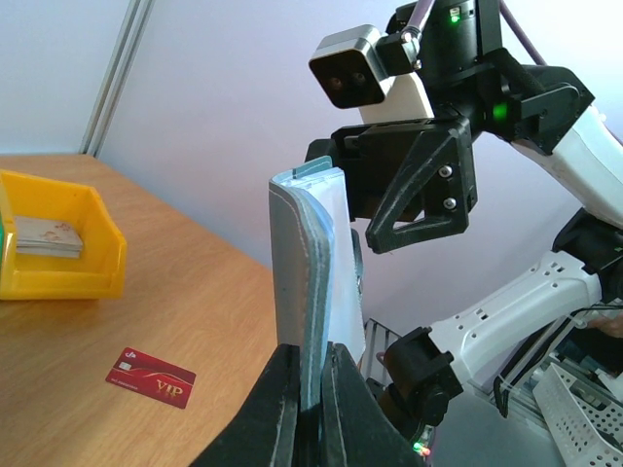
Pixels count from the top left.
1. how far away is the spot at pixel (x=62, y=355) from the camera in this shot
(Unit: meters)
About 0.376 meters from the camera.
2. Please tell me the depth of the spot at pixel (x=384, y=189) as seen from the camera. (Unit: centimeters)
Maybe 26.6 centimeters.
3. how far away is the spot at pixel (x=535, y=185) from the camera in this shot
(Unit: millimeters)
About 666 millimeters.
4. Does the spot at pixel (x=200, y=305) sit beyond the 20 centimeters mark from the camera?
Yes.
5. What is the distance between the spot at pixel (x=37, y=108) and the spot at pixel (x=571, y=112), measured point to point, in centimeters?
It's about 81.2 centimeters.
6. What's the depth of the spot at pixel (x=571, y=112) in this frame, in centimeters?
Maybe 29.4 centimeters.
